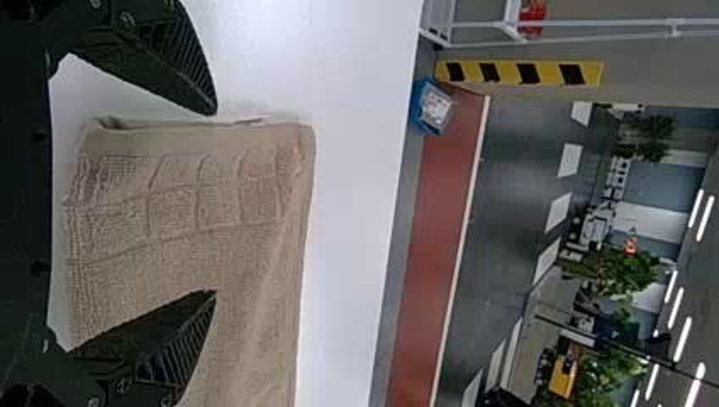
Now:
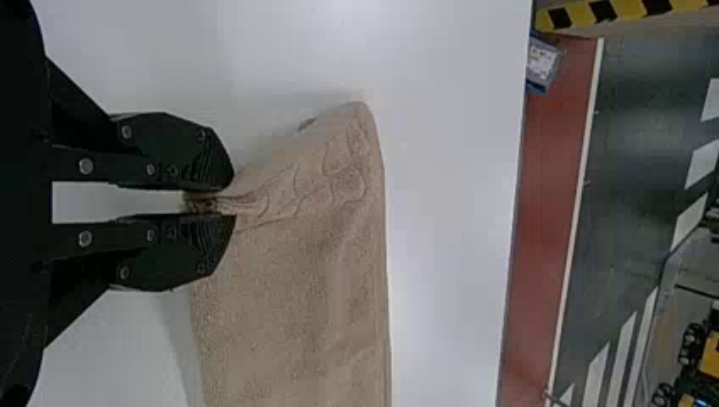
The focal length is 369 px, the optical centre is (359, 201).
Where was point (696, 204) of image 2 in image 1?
[552, 246]
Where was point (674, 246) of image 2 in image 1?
[535, 282]
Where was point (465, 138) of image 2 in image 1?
[338, 173]
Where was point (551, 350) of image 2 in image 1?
[433, 379]
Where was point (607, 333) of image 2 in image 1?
[480, 361]
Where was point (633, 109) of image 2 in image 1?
[510, 160]
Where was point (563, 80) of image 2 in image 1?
[455, 128]
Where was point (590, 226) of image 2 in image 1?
[472, 262]
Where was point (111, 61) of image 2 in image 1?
out of view
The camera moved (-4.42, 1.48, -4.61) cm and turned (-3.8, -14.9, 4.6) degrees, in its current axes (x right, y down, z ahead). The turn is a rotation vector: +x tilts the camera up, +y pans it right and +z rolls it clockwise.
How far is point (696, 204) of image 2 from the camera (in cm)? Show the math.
Same point in image 1: (552, 246)
Lens distortion: small
Without the rotation = (552, 246) rotated by (3.8, 14.9, -4.6) degrees = (698, 205)
Parallax in x = 698 - 696 = 2 px, too small to triangulate
Depth by eye: about 582.7 cm
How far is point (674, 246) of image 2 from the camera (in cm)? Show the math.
Same point in image 1: (535, 282)
Lens distortion: small
Without the rotation = (535, 282) rotated by (3.8, 14.9, -4.6) degrees = (676, 248)
Parallax in x = 676 - 674 = 2 px, too small to triangulate
Depth by eye: about 543.6 cm
